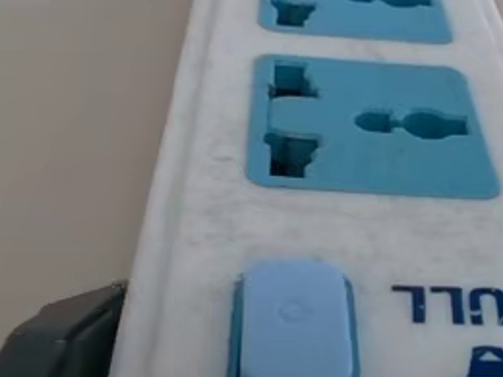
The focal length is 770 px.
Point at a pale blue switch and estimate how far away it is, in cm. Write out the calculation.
Location: (296, 345)
Endpoints: (231, 341), (355, 341)
Size in the image = 355 - 231 = 124 px
Real size: about 1.2 cm
Depth = focal length * real size / size in the image = 770 * 1.2 / 124 = 7.5 cm
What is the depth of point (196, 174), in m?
0.093
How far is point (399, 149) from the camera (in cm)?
9.7
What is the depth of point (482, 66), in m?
0.117
